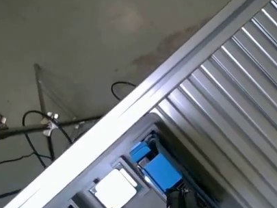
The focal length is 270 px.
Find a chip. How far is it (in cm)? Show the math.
Pixel: (114, 191)
Edges: (101, 203), (129, 177)
Size in the image = sqrt((129 - 101)**2 + (203 - 177)**2) = 38 px
Physical size ~ 4.9 cm
Depth = focal length * physical size / size in the image = 270 * 4.9 / 38 = 34.8 cm
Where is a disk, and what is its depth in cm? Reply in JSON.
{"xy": [159, 169], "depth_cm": 20.8}
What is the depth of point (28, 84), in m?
1.210
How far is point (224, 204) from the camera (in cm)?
36.1
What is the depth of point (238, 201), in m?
0.365
